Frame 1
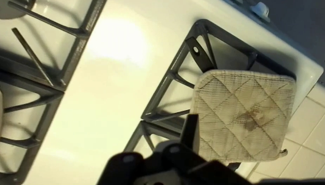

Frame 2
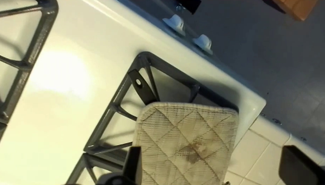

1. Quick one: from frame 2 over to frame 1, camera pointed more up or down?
Down
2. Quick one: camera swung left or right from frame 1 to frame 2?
Right
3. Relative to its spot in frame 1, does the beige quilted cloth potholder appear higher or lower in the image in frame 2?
Lower
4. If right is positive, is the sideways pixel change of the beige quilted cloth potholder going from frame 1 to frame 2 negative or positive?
Negative
